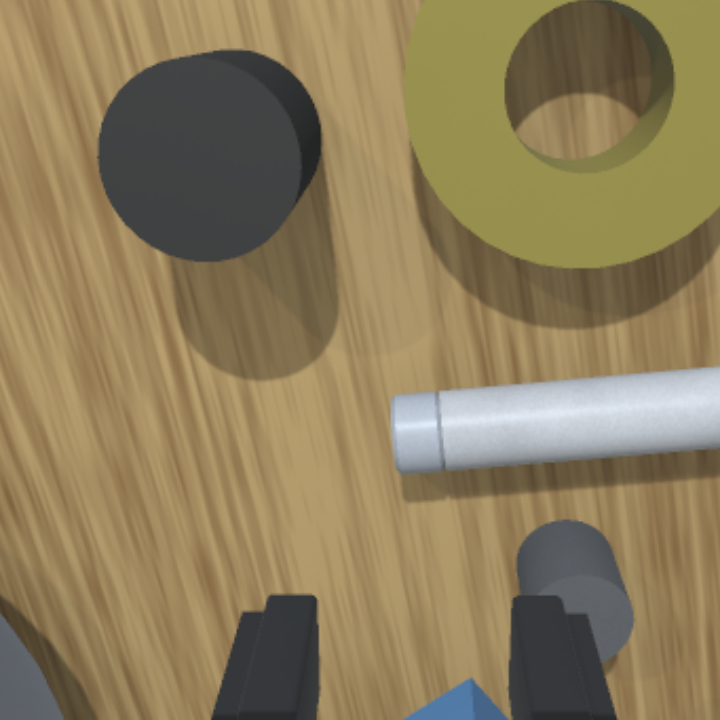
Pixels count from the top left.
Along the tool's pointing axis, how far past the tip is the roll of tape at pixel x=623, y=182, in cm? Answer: 9.1 cm
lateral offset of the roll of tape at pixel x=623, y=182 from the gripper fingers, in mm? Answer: Right by 40 mm
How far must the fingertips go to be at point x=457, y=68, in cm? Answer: 11.0 cm
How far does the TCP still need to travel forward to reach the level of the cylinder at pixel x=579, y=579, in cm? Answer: 8.6 cm
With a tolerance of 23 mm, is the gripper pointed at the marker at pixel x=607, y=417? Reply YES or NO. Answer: NO
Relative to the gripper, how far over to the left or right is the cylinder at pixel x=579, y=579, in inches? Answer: Right by 1.4 in
